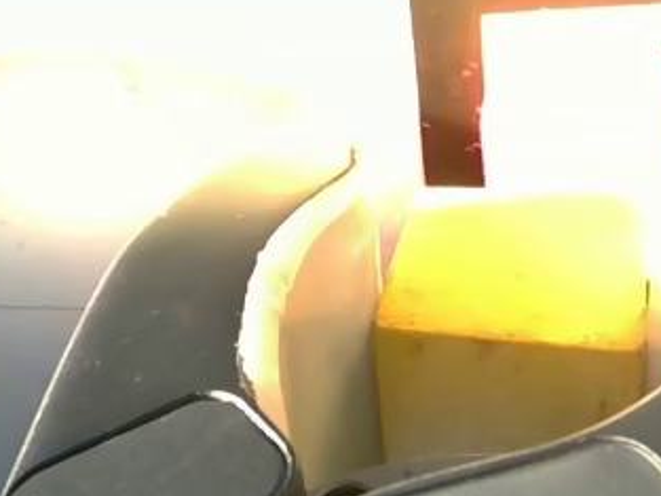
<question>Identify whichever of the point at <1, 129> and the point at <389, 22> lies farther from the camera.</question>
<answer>The point at <1, 129></answer>
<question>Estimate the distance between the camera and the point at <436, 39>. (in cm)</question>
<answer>20.0 centimetres</answer>
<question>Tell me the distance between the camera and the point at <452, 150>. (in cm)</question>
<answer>21.6 centimetres</answer>
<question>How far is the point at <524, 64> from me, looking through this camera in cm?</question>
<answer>19.8 centimetres</answer>
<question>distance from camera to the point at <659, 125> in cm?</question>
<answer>19.9 centimetres</answer>
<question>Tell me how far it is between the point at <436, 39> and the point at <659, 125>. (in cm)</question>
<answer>5.9 centimetres</answer>
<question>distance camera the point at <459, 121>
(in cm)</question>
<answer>21.1 centimetres</answer>
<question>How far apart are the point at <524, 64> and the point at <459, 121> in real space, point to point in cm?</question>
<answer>2.3 centimetres</answer>
